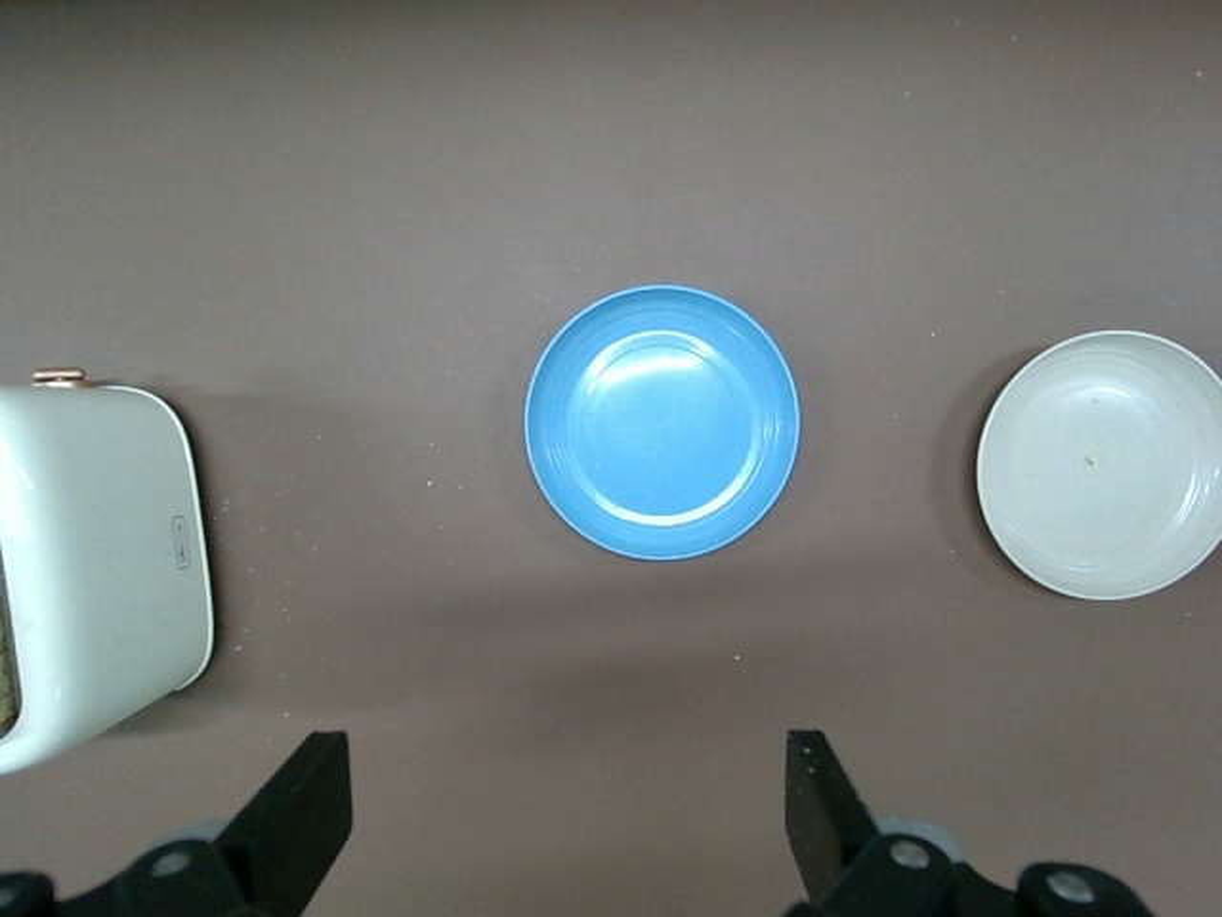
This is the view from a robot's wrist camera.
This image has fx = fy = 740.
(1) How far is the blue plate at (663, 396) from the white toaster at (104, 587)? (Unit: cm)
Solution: 38.0 cm or so.
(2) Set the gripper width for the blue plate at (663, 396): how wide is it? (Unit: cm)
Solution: Somewhere near 19.7 cm.
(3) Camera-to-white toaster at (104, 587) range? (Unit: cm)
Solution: Approximately 44.1 cm.
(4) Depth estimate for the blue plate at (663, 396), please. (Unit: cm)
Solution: Close to 54.7 cm.
